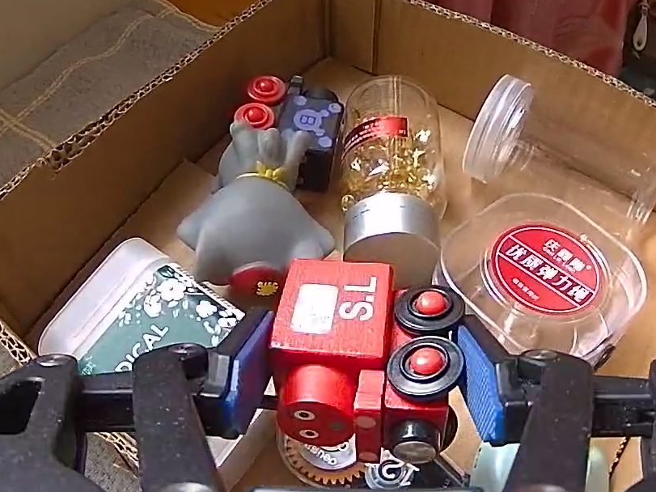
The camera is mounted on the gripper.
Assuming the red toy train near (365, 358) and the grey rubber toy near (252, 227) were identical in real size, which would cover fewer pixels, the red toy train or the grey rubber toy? the grey rubber toy
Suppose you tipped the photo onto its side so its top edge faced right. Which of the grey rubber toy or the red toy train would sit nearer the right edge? the grey rubber toy
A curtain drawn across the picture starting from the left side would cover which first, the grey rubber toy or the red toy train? the grey rubber toy
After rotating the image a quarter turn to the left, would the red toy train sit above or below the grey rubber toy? above
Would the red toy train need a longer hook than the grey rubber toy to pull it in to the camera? no
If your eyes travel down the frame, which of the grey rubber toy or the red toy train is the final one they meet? the red toy train
